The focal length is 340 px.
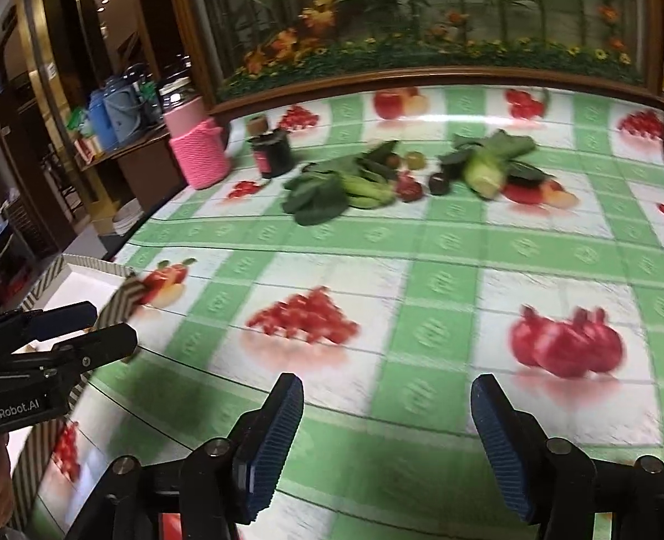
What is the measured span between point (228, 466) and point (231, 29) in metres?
1.564

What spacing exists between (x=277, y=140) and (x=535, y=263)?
369 mm

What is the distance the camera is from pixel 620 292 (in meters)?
0.198

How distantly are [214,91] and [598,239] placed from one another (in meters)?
1.520

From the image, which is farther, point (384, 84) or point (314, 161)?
point (384, 84)

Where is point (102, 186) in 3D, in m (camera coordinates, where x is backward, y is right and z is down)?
(-1.761, -1.474, -0.537)

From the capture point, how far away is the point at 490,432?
0.083 metres

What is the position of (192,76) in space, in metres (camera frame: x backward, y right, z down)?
(-1.238, -0.644, -0.844)

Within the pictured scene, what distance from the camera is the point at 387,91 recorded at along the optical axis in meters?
0.480

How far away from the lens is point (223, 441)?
0.078m

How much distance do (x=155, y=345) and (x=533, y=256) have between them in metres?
0.346

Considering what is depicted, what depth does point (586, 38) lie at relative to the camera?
0.748m

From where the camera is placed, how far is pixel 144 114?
137.0cm

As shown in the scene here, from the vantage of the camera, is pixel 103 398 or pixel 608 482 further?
pixel 103 398

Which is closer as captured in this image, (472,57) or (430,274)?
(430,274)

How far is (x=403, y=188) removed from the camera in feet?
1.139

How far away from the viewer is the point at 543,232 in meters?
0.270

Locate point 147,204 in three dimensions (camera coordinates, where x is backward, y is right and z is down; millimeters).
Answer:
(-1623, -999, -357)

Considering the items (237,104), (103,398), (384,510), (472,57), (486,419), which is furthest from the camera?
(237,104)

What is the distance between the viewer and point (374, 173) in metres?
0.359

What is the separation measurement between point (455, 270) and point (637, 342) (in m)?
0.157

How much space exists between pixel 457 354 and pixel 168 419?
0.707 feet

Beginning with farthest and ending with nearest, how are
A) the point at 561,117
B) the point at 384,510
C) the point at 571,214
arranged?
the point at 561,117 > the point at 571,214 > the point at 384,510
